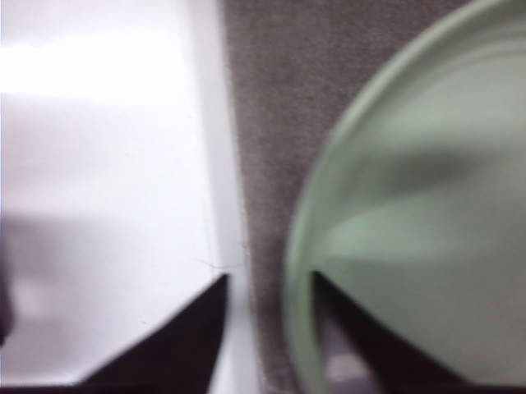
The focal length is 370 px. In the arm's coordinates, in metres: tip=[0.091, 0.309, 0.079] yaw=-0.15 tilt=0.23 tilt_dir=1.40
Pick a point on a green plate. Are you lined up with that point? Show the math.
Green plate: at (411, 205)
Going straight down, the gripper lands at: (270, 241)
Offset right in the image: about 0.067 m
Offset up in the image: about 0.018 m
Image right, in the arm's axes = (cos(yaw), sin(yaw)) = (cos(-0.15), sin(-0.15)) = (0.989, -0.149)
Image up, in the arm's axes = (-sin(yaw), cos(yaw)) = (0.149, 0.989)
Move = offset right * image right + offset up * image up = 0.067 * (0.989, -0.149) + 0.018 * (0.149, 0.989) = (0.069, 0.008) m
Goal = tip + move = (0.091, 0.309) + (0.069, 0.008) = (0.160, 0.317) m
Length of the move = sqrt(0.069^2 + 0.008^2) = 0.069 m
Lined up (within 0.02 m)? 0.069 >= 0.02, so no
